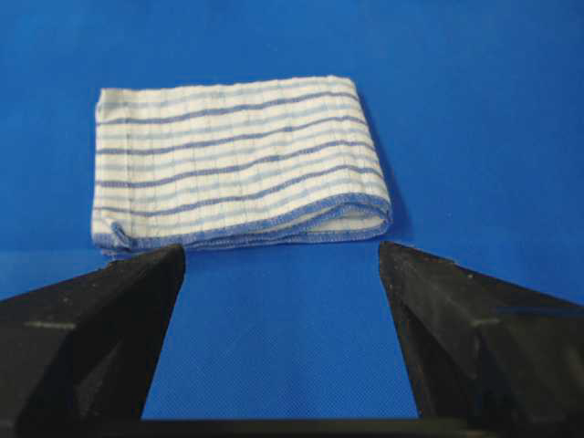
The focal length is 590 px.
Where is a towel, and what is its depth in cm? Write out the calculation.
Pixel: (270, 161)
Opposite edges: (95, 172), (377, 156)
Size in pixels = √((377 - 95)² + (172 - 156)²) = 282 px
Actual size ≈ 17.4 cm
Depth = focal length × actual size / size in pixels = 590 × 17.4 / 282 = 36.4 cm
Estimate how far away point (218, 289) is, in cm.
32.4
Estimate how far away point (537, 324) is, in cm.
8.8
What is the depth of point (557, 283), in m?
0.33
